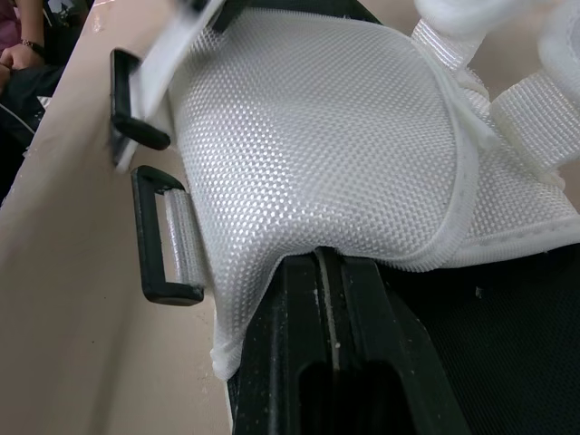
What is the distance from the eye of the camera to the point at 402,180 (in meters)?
0.080

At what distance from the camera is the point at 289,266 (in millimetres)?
68

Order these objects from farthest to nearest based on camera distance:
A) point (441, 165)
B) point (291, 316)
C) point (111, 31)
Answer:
point (111, 31), point (441, 165), point (291, 316)

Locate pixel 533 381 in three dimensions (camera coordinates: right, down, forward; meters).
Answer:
(0.052, 0.035, 0.075)

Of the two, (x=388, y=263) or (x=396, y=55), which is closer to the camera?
(x=388, y=263)

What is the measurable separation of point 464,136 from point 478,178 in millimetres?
12

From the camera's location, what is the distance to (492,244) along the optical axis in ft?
0.291

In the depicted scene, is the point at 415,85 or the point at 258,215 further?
the point at 415,85

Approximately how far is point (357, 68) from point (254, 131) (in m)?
0.040

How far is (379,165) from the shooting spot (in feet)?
0.262

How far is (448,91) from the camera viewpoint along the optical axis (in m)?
0.106

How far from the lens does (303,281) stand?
65mm

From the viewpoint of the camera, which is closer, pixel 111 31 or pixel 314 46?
pixel 314 46

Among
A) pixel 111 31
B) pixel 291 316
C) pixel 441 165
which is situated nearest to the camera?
pixel 291 316

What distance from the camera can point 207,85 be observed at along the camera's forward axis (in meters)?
0.096

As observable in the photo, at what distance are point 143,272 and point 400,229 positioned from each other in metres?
0.057

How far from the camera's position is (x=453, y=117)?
9.8 centimetres

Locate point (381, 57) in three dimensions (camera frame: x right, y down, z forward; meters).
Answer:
(0.027, -0.049, 0.107)

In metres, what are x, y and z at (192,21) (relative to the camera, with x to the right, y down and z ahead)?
(-0.025, -0.050, 0.089)

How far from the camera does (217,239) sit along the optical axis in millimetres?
80

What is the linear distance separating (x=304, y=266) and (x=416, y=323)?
0.076 ft

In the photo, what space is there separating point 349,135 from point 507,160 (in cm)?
5.2

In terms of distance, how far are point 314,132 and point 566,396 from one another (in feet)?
0.254
